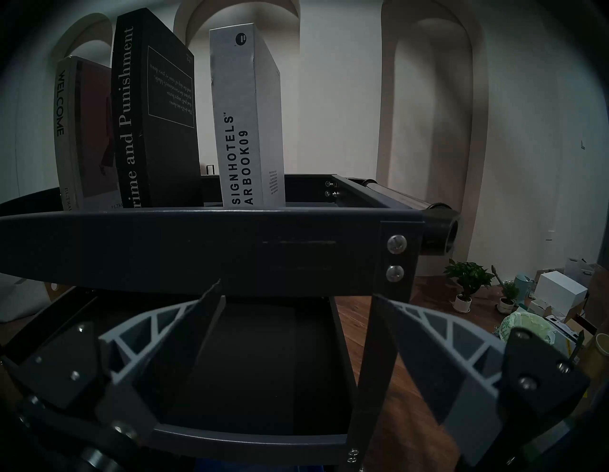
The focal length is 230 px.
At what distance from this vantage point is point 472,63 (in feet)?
4.702

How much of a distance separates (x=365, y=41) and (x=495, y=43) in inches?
41.41

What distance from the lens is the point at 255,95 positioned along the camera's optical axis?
22.0 cm

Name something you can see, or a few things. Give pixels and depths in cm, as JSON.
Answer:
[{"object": "Yearbook", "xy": [245, 119], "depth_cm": 22.7}]

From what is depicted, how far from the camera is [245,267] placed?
0.496 feet

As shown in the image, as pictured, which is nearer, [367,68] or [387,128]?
[367,68]

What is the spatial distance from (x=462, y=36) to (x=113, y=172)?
2348 millimetres

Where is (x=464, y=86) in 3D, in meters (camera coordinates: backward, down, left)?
(-1.492, -1.128, -1.239)

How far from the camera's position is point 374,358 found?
177 mm

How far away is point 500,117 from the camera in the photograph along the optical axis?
137.7 cm

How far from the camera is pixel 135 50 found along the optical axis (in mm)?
198

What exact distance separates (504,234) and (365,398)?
7.026 feet

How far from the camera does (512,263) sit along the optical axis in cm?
170.8

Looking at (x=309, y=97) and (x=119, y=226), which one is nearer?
(x=119, y=226)

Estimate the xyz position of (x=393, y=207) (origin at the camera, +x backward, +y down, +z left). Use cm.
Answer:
(-16.4, -2.0, -6.6)

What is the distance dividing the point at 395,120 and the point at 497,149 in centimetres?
77.8

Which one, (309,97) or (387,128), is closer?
(309,97)

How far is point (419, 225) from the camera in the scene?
0.143m
